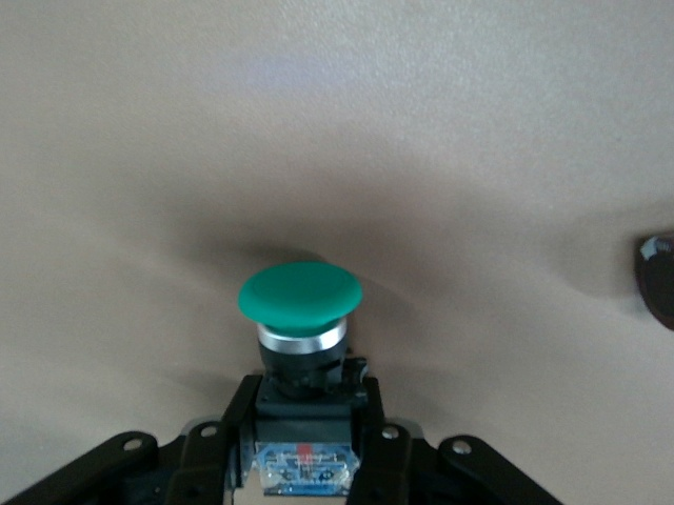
Pixel x=524, y=371 appears at a camera distance of 0.150 meters.
The range from the camera to pixel x=567, y=96 is 0.122 meters.
Pixel x=499, y=74 appears at a camera distance of 0.122 meters.
